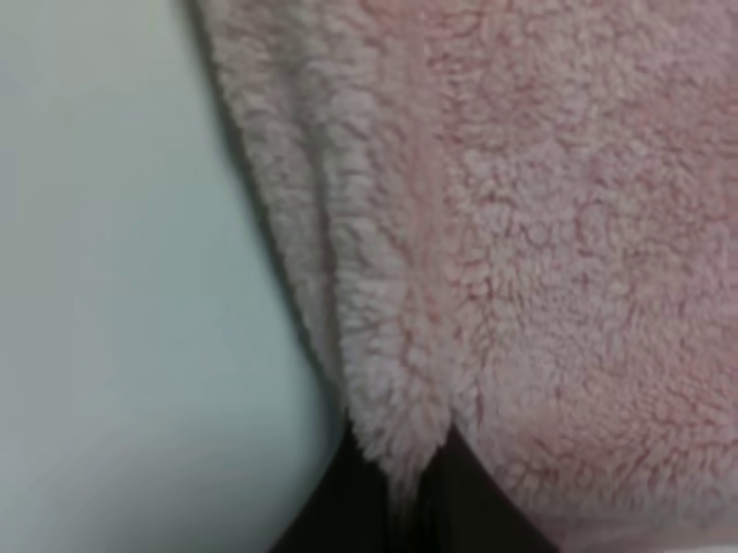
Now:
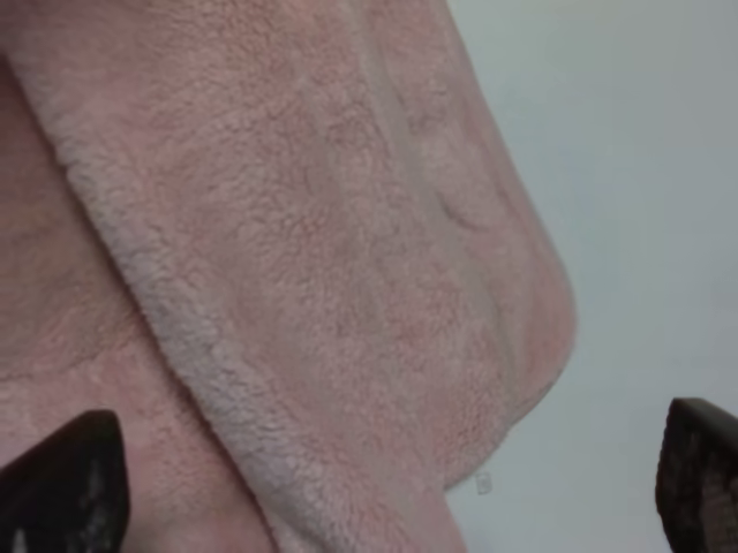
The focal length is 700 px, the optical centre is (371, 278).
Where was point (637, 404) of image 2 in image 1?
out of view
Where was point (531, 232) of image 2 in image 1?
out of view
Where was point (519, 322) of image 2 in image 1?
out of view
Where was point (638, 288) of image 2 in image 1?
out of view
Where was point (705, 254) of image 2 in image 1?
out of view
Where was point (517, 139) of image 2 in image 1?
out of view
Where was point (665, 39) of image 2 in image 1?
out of view
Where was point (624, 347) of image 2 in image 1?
out of view
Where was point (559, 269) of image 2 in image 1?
out of view
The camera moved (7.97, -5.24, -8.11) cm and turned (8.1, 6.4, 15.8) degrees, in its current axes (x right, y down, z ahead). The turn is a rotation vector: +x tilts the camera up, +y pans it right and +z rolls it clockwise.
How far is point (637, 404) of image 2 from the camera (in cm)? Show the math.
In image 1: out of view, so can't triangulate
Depth: about 26.0 cm
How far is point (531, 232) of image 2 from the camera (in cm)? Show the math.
In image 1: out of view, so can't triangulate
Depth: about 24.6 cm
